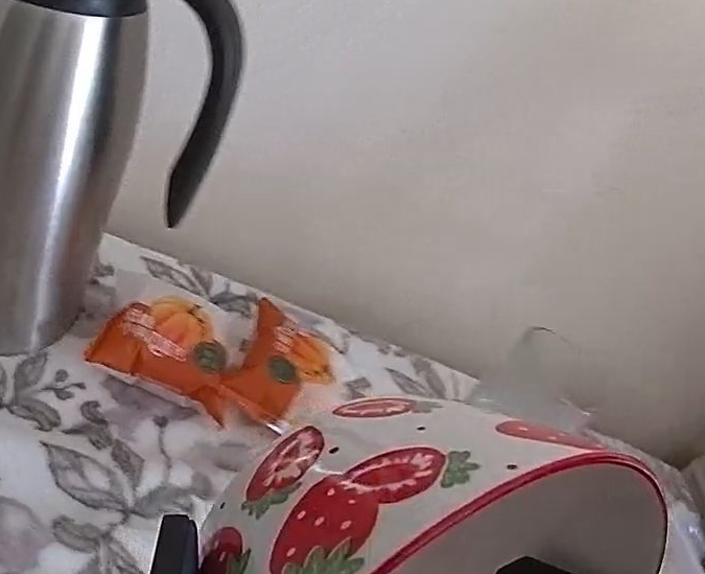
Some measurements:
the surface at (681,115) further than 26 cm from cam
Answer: yes
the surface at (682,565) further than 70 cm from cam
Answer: no
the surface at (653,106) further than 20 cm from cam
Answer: yes
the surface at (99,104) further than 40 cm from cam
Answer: no
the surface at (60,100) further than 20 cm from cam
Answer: yes
